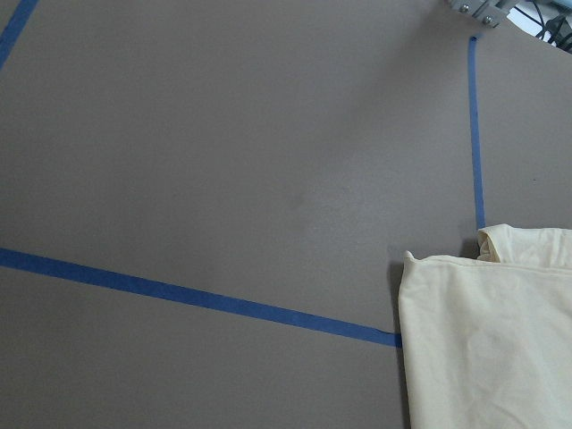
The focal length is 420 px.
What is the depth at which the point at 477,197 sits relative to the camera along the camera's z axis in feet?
1.24

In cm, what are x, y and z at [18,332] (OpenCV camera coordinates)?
(-14.5, 6.2, 22.4)

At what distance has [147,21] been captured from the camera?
31.9 centimetres

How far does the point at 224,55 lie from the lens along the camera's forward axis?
33.3 cm

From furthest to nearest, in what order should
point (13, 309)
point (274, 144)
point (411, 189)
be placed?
1. point (411, 189)
2. point (274, 144)
3. point (13, 309)

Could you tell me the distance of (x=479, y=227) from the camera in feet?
1.20

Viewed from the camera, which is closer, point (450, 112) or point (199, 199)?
point (199, 199)

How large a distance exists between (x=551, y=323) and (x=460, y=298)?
0.09m

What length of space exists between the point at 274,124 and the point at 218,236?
104mm

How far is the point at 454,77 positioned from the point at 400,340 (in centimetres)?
27.6

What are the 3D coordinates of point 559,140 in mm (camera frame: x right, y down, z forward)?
(295, -83, 448)

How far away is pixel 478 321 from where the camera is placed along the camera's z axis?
31.6 centimetres

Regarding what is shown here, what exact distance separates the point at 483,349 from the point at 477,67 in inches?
11.60

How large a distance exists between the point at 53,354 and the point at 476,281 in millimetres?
297

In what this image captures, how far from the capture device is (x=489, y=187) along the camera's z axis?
387 millimetres

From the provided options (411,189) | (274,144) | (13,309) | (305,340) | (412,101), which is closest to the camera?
(13,309)

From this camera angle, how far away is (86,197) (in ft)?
0.85

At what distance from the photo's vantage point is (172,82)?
0.31 metres

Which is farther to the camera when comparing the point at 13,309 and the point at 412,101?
the point at 412,101

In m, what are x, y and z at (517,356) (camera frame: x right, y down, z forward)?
(0.177, 0.107, 0.318)

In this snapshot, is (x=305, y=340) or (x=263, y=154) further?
(x=263, y=154)

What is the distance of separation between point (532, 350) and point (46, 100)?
15.70 inches

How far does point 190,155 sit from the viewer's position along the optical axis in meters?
0.29
